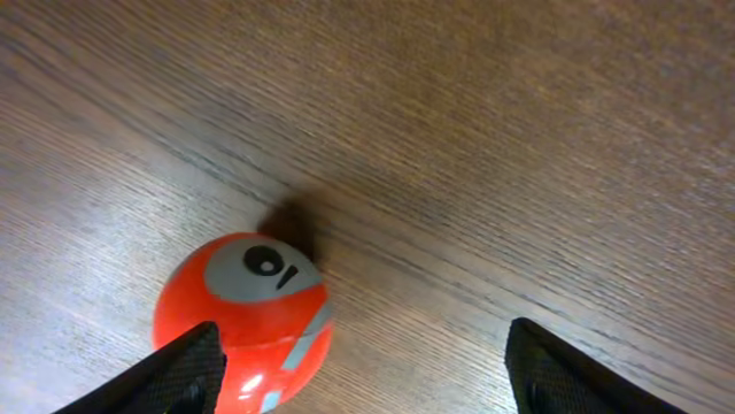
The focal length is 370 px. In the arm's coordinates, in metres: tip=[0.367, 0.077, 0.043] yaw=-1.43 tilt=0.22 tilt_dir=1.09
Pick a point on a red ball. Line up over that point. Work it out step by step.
Red ball: pixel (246, 285)
Going straight down, the gripper lands at: (393, 246)
Offset right in the picture: about -0.040 m
Offset up in the picture: about 0.003 m
Picture right, in the arm's axes = (cos(yaw), sin(yaw)) = (cos(-1.43), sin(-1.43)) = (0.140, -0.990)
Picture up, in the arm's axes = (-sin(yaw), cos(yaw)) = (0.990, 0.140)
Move = offset right * picture right + offset up * picture up = -0.040 * (0.140, -0.990) + 0.003 * (0.990, 0.140) = (-0.003, 0.040) m
New position = tip + move = (0.367, 0.077) + (-0.003, 0.040) = (0.364, 0.117) m
Distance to move = sqrt((-0.003)^2 + 0.040^2) = 0.040 m
Lined up already (within 0.02 m)? 0.040 >= 0.02, so no
